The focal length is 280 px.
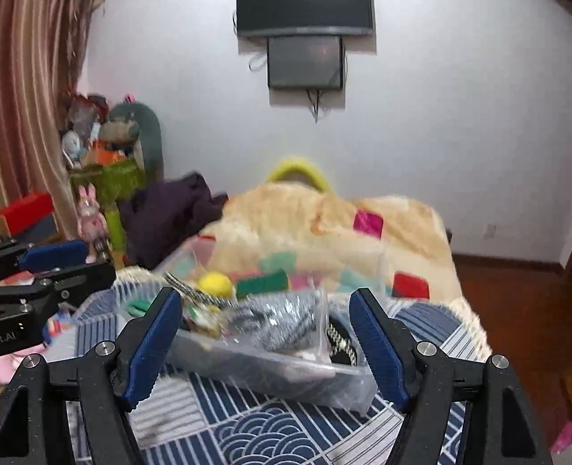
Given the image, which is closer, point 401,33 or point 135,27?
point 401,33

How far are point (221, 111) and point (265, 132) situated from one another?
30.0cm

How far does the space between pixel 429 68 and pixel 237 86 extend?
3.521 feet

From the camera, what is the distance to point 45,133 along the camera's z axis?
1159 mm

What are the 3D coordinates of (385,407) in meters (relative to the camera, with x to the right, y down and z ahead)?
(0.093, 0.159, 0.205)

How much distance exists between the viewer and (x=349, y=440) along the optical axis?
0.181m

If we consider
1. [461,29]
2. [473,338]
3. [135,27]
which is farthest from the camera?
[135,27]

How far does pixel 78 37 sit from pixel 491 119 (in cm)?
279.9

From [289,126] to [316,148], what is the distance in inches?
7.42

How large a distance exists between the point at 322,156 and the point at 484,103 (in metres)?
1.028

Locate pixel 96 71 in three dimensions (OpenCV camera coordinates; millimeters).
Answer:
(-1417, -1223, 1470)

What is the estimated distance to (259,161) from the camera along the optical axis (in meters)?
1.578

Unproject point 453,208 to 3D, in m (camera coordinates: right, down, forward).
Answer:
(1.006, -0.131, 1.436)

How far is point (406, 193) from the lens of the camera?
57.91 inches

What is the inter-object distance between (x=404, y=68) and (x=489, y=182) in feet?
2.697

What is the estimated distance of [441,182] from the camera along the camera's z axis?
1391 mm

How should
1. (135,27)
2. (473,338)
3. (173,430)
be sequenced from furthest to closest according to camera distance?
1. (135,27)
2. (473,338)
3. (173,430)

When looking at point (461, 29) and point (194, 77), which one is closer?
point (461, 29)

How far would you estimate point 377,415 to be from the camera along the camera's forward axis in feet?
0.650

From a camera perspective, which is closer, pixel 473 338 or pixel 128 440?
pixel 128 440

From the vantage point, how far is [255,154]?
1.566 meters

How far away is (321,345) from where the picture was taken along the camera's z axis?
0.195 m

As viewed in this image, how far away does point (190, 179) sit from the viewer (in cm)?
86.2
